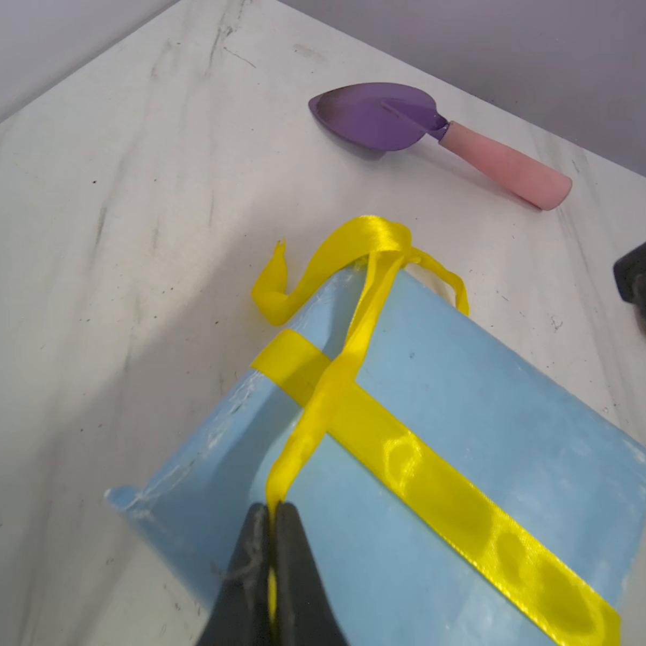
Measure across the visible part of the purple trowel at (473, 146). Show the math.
Real size ≈ 20.4 cm
Edge pixels: (323, 94), (571, 181)
Size in pixels = √((571 - 323)² + (181 - 94)²) = 263 px
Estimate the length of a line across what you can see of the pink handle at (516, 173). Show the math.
Real size ≈ 10.1 cm
Edge pixels: (444, 135), (564, 198)
Size in pixels = √((564 - 444)² + (198 - 135)²) = 136 px
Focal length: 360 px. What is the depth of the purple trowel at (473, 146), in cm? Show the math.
Distance = focal length × real size / size in pixels = 360 × 20.4 / 263 = 27.9 cm
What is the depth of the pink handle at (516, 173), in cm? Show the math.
Distance = focal length × real size / size in pixels = 360 × 10.1 / 136 = 26.7 cm
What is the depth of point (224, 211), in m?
0.253
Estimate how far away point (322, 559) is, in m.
0.104
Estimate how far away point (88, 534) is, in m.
0.165
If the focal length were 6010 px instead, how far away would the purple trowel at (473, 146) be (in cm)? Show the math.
Distance = focal length × real size / size in pixels = 6010 × 20.4 / 263 = 466.2 cm
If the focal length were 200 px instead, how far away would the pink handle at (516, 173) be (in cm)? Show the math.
Distance = focal length × real size / size in pixels = 200 × 10.1 / 136 = 14.9 cm
